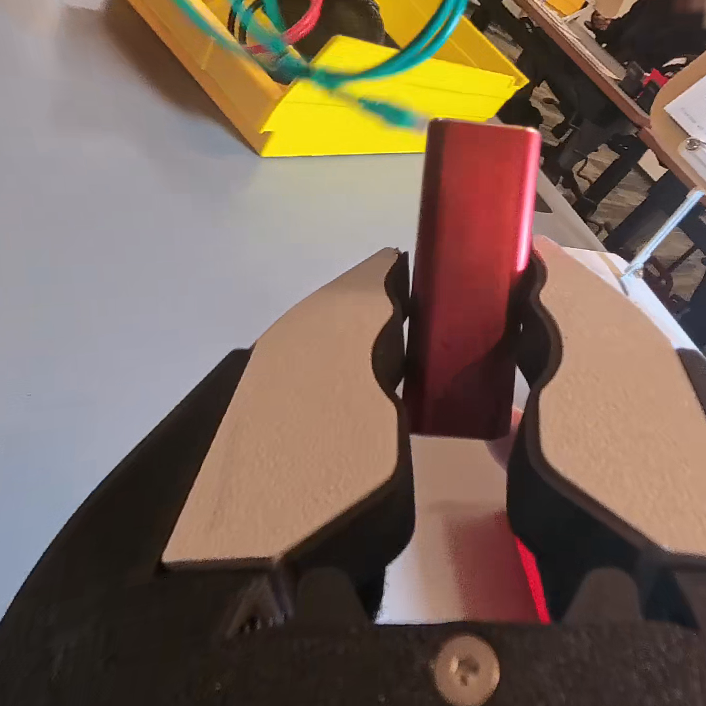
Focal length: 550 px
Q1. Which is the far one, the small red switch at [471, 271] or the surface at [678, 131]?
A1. the surface at [678, 131]

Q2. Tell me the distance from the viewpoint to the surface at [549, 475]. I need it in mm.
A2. 70 millimeters

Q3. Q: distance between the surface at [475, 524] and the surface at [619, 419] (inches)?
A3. 8.5 inches

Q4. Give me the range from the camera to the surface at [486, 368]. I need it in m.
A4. 0.111 meters

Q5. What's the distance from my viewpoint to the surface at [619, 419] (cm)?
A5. 7.5 centimeters

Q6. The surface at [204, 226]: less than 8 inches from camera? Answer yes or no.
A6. no

